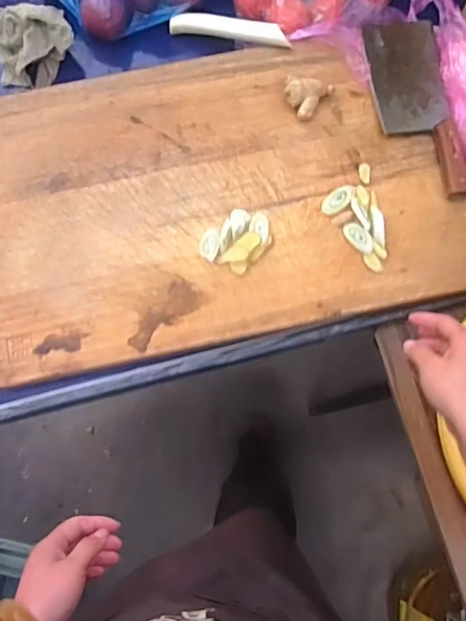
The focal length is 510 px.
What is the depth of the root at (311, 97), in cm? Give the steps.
Edges: (283, 90), (333, 90)
Real span: about 7.3 cm
Span in the image = 333 - 283 = 50 px
Distance = focal length * real span / span in the image = 510 * 7.3 / 50 = 74.5 cm
